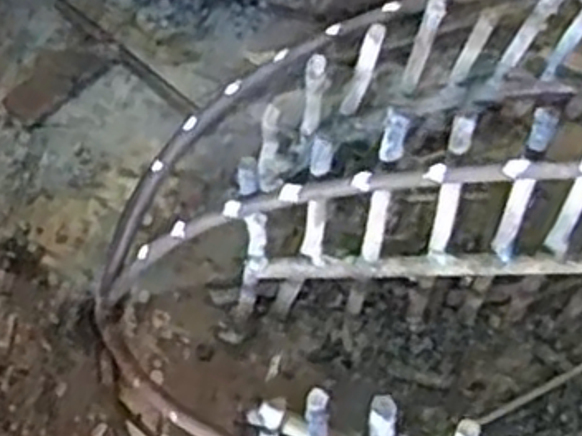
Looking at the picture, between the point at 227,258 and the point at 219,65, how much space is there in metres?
0.082

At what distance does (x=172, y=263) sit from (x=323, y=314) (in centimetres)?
5.7

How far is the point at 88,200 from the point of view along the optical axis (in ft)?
1.252

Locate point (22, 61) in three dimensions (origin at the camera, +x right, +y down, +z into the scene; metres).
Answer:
(-0.104, -0.060, 0.408)

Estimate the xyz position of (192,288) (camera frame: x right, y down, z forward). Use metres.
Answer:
(-0.035, 0.025, 0.368)

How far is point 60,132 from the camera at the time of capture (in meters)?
0.393

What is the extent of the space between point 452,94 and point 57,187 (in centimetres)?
14.6

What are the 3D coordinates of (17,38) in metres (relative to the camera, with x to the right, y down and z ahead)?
(-0.107, -0.070, 0.412)

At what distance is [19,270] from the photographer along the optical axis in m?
0.367

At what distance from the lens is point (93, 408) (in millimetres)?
346

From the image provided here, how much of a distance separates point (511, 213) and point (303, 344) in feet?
0.310

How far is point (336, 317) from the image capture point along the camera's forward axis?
36.4 centimetres

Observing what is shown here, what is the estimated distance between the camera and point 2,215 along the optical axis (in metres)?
0.377

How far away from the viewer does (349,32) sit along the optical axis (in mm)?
339

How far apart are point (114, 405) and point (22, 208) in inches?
3.24

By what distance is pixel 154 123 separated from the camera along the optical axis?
399mm

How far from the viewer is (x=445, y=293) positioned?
36.8cm
